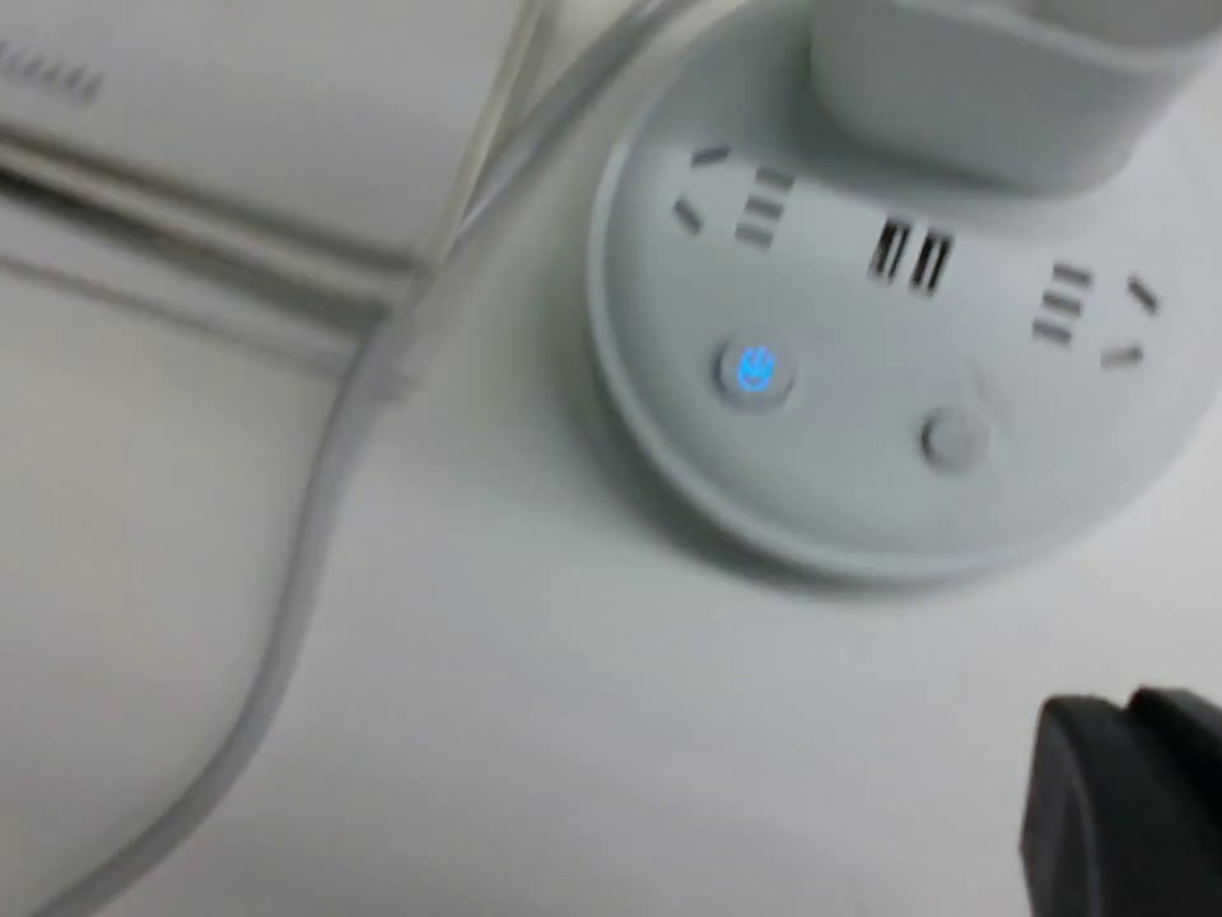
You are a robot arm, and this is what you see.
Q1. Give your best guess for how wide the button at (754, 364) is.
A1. approx. 1.6cm

